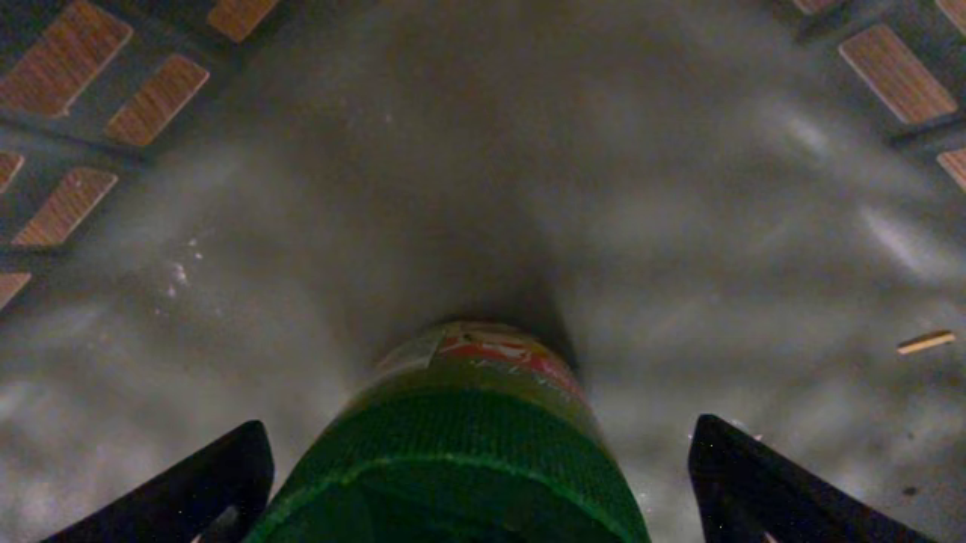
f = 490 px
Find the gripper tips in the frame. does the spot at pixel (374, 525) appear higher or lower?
lower
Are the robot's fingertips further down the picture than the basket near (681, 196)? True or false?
true
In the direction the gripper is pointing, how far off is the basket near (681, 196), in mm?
64 millimeters
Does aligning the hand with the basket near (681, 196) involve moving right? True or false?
true
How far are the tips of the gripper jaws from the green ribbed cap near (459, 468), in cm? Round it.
3 centimeters
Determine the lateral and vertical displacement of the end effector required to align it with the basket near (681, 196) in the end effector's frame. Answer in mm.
right: 57 millimeters / up: 30 millimeters
